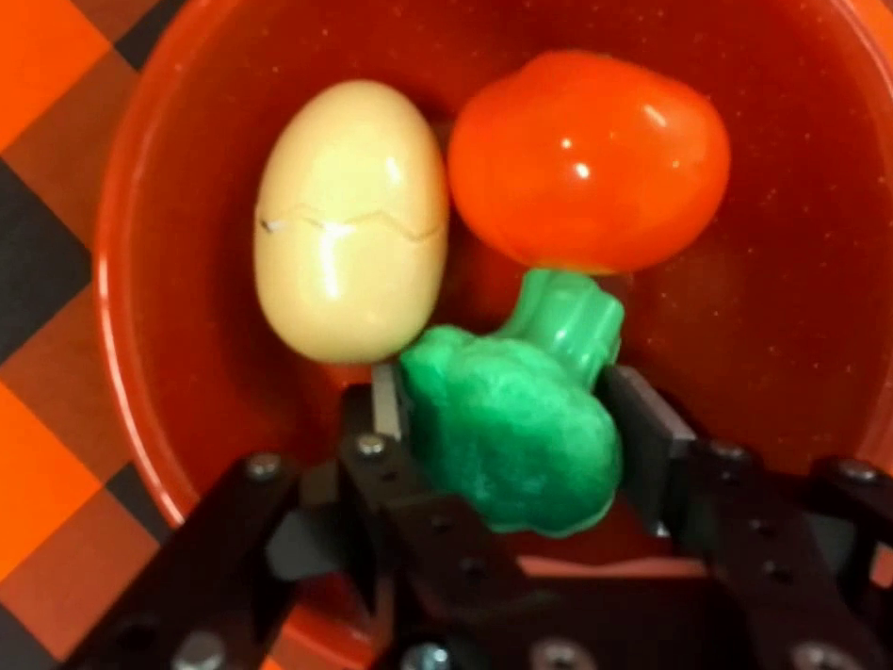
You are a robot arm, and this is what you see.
To approach the plastic broccoli at (512, 434) from the side facing the toy egg at (353, 226), do I come in from the left or right, in the camera view?
=> left
In the camera's image, would moving the plastic broccoli at (512, 434) straight to the left head it toward the toy egg at (353, 226)?
=> yes
